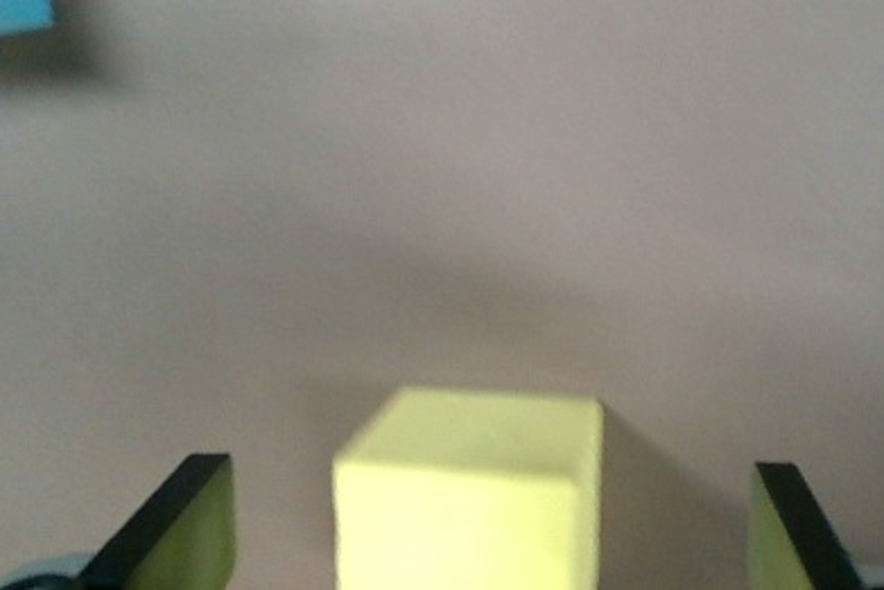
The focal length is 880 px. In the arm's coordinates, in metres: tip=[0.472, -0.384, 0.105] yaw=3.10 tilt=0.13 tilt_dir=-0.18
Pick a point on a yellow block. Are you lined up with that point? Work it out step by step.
Yellow block: pixel (469, 539)
Going straight down, the gripper lands at: (563, 347)
Offset right in the picture ≈ -0.018 m
Offset up in the picture ≈ -0.034 m
Picture right, in the arm's axes = (cos(yaw), sin(yaw)) = (cos(3.10), sin(3.10)) = (-0.999, 0.042)
Picture up, in the arm's axes = (-sin(yaw), cos(yaw)) = (-0.042, -0.999)
Move = offset right * picture right + offset up * picture up = -0.018 * (-0.999, 0.042) + (-0.034) * (-0.042, -0.999) = (0.019, 0.033) m
New position = tip + move = (0.472, -0.384) + (0.019, 0.033) = (0.491, -0.351) m
Length of the move = sqrt(0.019^2 + 0.033^2) = 0.038 m
Lined up (within 0.02 m)? 0.038 >= 0.02, so no
